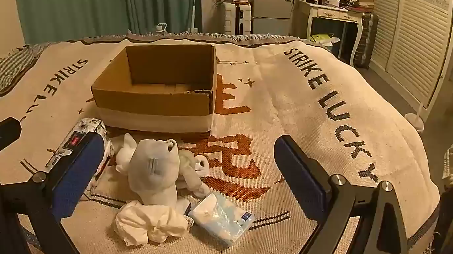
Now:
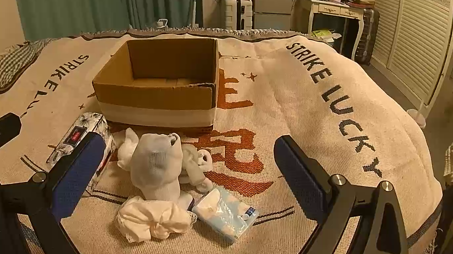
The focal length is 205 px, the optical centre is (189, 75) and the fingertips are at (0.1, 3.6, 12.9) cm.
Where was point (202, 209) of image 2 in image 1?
[199, 213]
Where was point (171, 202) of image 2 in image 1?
[169, 206]
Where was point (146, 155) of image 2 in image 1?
[144, 160]
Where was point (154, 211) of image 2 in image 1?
[152, 216]
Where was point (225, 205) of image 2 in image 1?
[221, 210]
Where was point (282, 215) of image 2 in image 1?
[278, 220]
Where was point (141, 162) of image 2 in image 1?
[139, 167]
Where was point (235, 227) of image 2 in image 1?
[231, 231]
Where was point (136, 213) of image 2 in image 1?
[134, 217]
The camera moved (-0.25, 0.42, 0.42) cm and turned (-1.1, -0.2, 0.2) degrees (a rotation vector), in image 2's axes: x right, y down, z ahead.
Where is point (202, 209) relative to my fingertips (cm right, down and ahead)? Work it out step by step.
Match in image 1: (199, 213)
Lens distortion: too large to triangulate
Depth by eye ≈ 21.5 cm
Right of the camera ≈ 1.6 cm
Down from the camera ≈ 16.7 cm
From the fingertips = (right, down, depth) − fingertips = (1.6, 16.7, 21.5) − (0.1, 3.6, 12.9) = (1.5, 13.1, 8.6) cm
Between the fingers? no
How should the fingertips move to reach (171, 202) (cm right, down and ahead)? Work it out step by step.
Match in image 1: (169, 206)
Lens distortion: too large to triangulate
Depth by eye ≈ 21.1 cm
Right of the camera ≈ -2.2 cm
Down from the camera ≈ 15.3 cm
From the fingertips = (right, down, depth) − fingertips = (-2.2, 15.3, 21.1) − (0.1, 3.6, 12.9) = (-2.3, 11.7, 8.2) cm
Between the fingers? no
